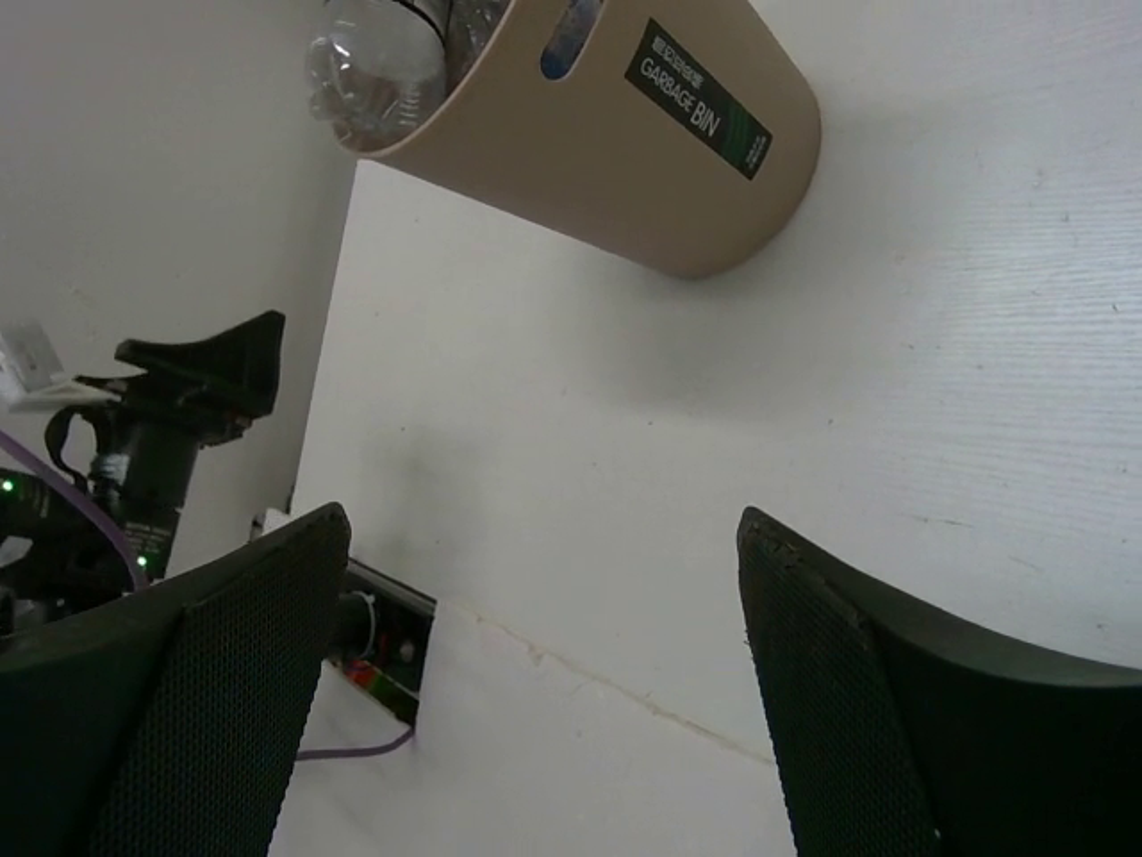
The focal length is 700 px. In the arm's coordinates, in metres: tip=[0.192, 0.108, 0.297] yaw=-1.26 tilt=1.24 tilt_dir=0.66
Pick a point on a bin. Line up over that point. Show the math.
Bin: pixel (668, 156)
Going straight down, the gripper lands at: (953, 559)
Error right in the image ≈ -0.077 m
Error up in the image ≈ 0.199 m
Image right, in the arm's axes = (cos(yaw), sin(yaw)) = (cos(-1.26), sin(-1.26)) = (0.306, -0.952)
Image up, in the arm's axes = (-sin(yaw), cos(yaw)) = (0.952, 0.306)
Move = error right × image right + error up × image up = -0.077 × (0.306, -0.952) + 0.199 × (0.952, 0.306) = (0.166, 0.134) m
Target = tip + move = (0.192, 0.108) + (0.166, 0.134) = (0.358, 0.242) m
Distance to move = √(0.166² + 0.134²) = 0.213 m
Lined up before the move (within 0.02 m)? 0.213 ≥ 0.02, so no
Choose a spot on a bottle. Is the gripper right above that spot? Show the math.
Bottle: pixel (379, 72)
Going straight down, the gripper lands at: (953, 559)
Error right in the image ≈ -0.132 m
Error up in the image ≈ 0.201 m
Image right, in the arm's axes = (cos(yaw), sin(yaw)) = (cos(-1.26), sin(-1.26)) = (0.306, -0.952)
Image up, in the arm's axes = (-sin(yaw), cos(yaw)) = (0.952, 0.306)
Move = error right × image right + error up × image up = -0.132 × (0.306, -0.952) + 0.201 × (0.952, 0.306) = (0.151, 0.187) m
Target = tip + move = (0.192, 0.108) + (0.151, 0.187) = (0.343, 0.295) m
Distance to move = √(0.151² + 0.187²) = 0.240 m
Lined up (within 0.02 m)? 0.240 ≥ 0.02, so no
